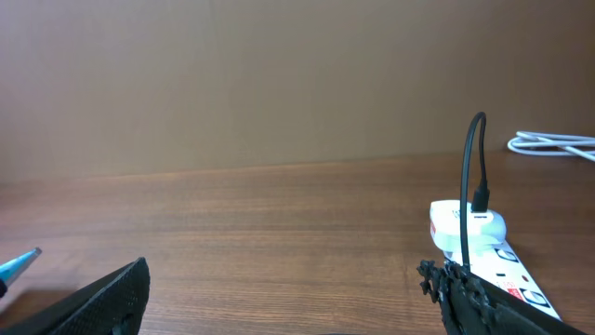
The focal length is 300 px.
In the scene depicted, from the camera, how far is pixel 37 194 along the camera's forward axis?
0.698m

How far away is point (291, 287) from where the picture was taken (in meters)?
0.339

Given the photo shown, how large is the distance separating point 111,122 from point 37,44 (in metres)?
0.202

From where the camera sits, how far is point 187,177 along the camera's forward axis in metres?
0.666

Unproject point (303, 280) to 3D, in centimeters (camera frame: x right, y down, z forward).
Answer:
(1.0, 13.1, 34.5)

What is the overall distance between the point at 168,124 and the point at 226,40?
226 mm

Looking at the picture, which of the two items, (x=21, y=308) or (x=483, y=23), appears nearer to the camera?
(x=21, y=308)

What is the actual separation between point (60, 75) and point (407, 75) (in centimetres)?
71.7

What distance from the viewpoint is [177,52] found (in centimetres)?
58.4

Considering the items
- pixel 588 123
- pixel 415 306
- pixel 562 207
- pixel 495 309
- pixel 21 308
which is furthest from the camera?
pixel 588 123

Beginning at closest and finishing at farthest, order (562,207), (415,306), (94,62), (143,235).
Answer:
(415,306)
(562,207)
(143,235)
(94,62)

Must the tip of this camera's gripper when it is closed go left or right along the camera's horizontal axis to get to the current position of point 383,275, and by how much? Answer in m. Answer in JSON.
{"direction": "right", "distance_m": 0.099}

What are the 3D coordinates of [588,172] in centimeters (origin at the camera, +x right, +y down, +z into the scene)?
(45.5, 0.9, 46.4)

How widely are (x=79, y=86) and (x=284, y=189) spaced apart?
1.661 ft

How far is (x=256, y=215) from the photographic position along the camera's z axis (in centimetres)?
48.4

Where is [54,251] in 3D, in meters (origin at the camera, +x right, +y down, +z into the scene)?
(-0.378, 0.134, 0.469)

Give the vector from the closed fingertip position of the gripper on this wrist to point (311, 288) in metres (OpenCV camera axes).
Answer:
(0.019, 0.100, 0.239)

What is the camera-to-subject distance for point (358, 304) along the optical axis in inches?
12.01

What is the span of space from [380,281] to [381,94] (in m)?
0.359

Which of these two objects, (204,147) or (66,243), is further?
(204,147)

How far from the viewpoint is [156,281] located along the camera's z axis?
1.231 ft

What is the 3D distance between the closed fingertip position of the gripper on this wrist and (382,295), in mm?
255

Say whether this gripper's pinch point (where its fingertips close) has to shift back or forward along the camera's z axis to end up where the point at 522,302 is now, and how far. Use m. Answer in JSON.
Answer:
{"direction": "back", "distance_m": 0.027}

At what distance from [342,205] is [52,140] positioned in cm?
71.6

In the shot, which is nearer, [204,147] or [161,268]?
[161,268]

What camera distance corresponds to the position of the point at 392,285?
1.053 ft

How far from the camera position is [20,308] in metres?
0.365
